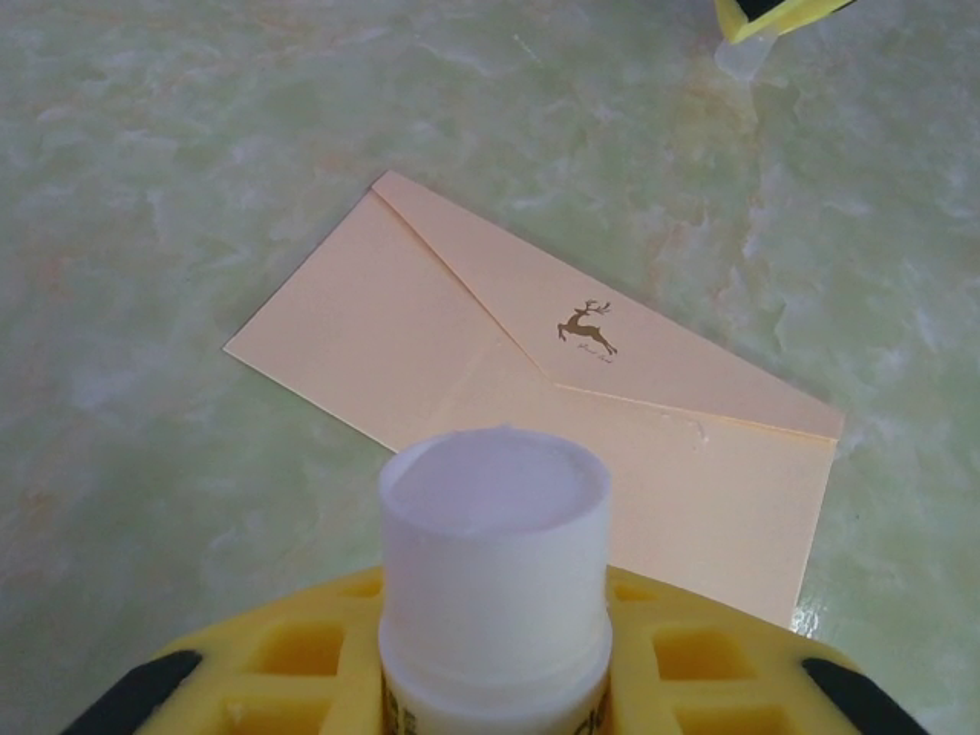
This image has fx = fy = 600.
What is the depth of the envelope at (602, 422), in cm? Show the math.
True size ≈ 22.2 cm
Endpoints: (303, 262), (813, 535)
Apparent size = √((813 − 303)² + (535 − 262)²) = 578 px
Distance from the camera = focal length × true size ÷ apparent size = 600 × 22.2 ÷ 578 = 23.0 cm
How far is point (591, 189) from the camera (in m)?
0.284
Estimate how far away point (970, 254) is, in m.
0.306
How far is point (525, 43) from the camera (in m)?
0.326
